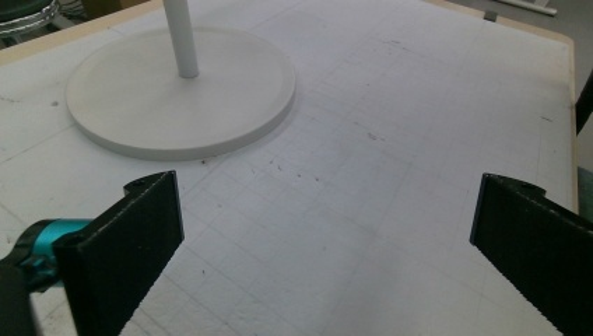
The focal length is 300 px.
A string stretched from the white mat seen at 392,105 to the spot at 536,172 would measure 140 millimeters.
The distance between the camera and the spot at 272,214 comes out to 212 millimeters.
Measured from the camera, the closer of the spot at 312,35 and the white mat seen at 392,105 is the white mat seen at 392,105.
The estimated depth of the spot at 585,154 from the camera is 303 millimeters.
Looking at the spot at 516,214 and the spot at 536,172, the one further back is the spot at 536,172.
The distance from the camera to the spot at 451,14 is 501 millimeters.
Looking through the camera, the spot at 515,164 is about 269 millimeters away.
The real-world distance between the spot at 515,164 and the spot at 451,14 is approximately 348 millimeters.
